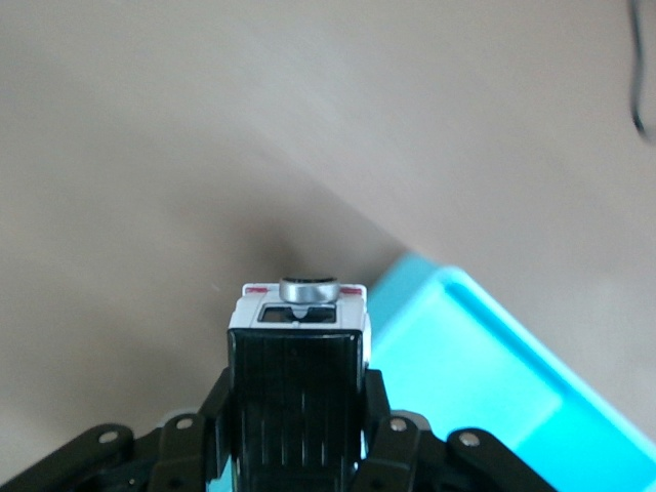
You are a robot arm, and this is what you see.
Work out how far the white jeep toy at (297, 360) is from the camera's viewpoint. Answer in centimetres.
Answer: That's 13 cm.
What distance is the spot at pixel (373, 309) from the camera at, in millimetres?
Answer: That's 305 mm.
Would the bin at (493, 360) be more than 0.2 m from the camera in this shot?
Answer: Yes
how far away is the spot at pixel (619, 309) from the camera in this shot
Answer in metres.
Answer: It's 0.37 m away.
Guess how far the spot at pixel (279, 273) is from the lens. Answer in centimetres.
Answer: Looks like 35 cm.
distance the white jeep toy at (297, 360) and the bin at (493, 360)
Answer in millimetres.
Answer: Looks like 301 mm.
